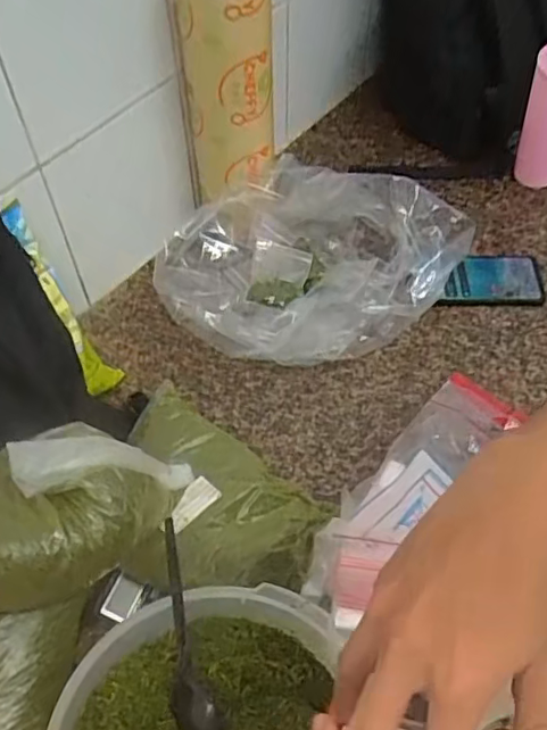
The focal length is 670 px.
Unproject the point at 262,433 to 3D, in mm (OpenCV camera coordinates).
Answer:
(-13, 77, 735)

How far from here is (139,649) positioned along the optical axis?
0.454 meters

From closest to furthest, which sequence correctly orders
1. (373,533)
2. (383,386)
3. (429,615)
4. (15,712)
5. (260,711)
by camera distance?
(429,615) < (260,711) < (15,712) < (373,533) < (383,386)

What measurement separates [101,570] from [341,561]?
0.212 metres

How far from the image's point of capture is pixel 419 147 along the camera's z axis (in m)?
1.035

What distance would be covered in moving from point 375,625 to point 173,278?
572 mm

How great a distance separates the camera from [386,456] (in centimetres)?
69.9

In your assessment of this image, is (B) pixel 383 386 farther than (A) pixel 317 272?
No

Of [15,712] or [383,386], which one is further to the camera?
[383,386]

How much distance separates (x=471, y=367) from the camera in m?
0.786

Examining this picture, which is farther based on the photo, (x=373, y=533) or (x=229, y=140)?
(x=229, y=140)

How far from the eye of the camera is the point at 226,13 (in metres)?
0.670

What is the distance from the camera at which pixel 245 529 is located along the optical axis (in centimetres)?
60.6

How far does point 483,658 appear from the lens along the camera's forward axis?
25.7 centimetres

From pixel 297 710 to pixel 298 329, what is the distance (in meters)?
0.436

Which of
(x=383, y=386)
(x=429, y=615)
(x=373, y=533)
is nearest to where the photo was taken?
(x=429, y=615)

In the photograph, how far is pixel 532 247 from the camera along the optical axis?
2.990 feet

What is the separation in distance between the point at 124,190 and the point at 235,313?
20.5 centimetres

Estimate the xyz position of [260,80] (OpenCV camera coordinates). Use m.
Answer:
(-0.013, -0.294, 0.737)

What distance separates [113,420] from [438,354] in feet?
1.255

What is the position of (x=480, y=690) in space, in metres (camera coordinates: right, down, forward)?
(0.083, 0.131, 0.255)

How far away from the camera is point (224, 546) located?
58.9 cm

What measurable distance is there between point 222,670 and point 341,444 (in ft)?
1.110
